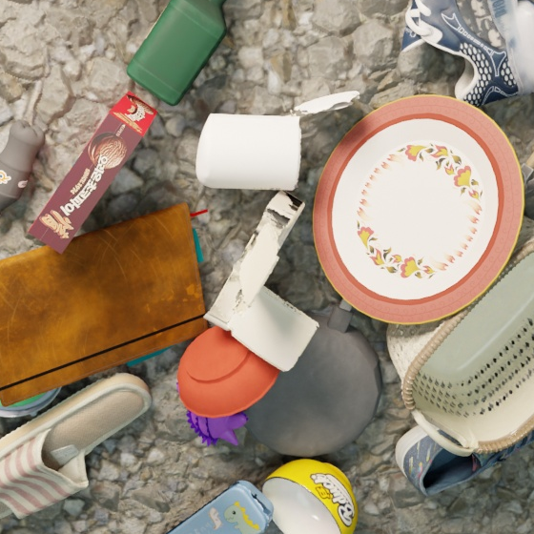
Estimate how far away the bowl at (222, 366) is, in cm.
93.3
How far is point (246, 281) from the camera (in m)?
0.833
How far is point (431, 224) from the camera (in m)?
0.864
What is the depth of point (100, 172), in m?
0.827
